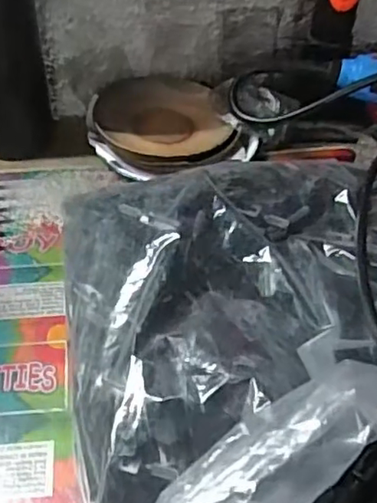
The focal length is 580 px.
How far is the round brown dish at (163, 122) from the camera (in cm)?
48.9
